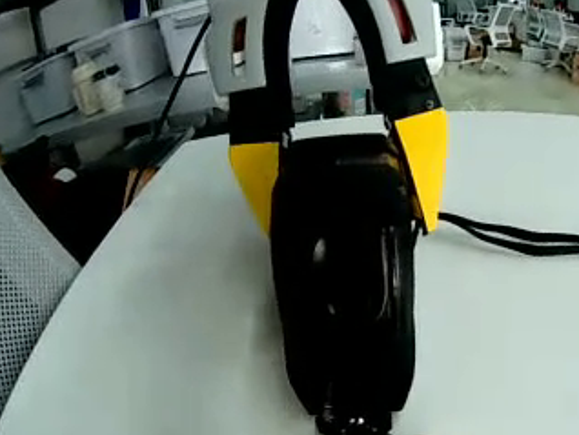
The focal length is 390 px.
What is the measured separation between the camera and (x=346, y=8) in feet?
0.496

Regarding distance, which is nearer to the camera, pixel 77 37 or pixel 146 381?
pixel 146 381

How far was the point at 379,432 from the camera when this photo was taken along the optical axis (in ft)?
0.361

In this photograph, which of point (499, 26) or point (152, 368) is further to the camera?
point (499, 26)

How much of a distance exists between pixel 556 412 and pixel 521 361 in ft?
0.093

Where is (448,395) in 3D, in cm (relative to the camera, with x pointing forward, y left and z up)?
(12.7, -5.9, -6.8)

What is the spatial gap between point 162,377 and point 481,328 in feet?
0.484

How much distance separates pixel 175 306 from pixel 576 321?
0.206 metres

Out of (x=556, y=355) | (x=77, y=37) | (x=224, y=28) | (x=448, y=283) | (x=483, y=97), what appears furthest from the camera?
(x=483, y=97)

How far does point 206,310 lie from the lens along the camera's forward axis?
19.6cm

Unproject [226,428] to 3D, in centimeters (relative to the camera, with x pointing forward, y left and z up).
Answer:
(13.4, 2.8, -8.1)

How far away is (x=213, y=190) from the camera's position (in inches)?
12.49

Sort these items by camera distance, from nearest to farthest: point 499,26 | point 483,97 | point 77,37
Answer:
1. point 77,37
2. point 483,97
3. point 499,26

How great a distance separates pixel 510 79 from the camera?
3379 mm

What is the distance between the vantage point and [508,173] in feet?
0.870

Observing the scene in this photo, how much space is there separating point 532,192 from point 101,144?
2.036 meters

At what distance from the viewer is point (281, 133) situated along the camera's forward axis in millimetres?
157

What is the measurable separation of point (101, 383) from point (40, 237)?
0.142 meters

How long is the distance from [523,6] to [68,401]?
19.188 feet

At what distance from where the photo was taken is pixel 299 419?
0.436 ft

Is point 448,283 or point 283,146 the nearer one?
point 283,146

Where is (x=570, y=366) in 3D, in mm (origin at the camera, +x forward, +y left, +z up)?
(121, -115, -61)

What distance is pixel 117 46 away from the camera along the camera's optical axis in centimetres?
109.1
